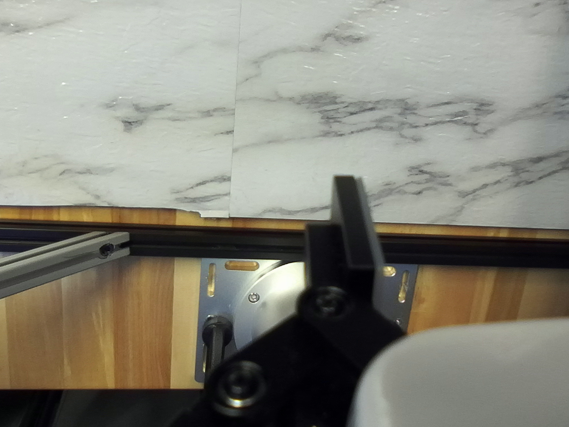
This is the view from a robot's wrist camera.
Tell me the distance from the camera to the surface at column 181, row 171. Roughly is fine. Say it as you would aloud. Four hundred sixty-three millimetres
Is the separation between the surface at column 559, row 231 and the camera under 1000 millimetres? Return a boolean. True
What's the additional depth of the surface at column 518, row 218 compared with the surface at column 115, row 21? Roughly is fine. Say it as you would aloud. Ninety-seven millimetres
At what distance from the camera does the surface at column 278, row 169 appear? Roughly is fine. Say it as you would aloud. Four hundred seventy-one millimetres
